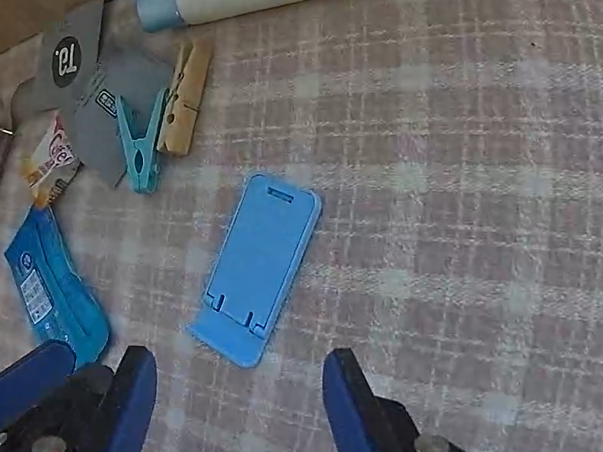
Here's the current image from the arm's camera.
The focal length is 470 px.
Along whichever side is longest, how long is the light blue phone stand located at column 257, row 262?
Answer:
around 75 millimeters
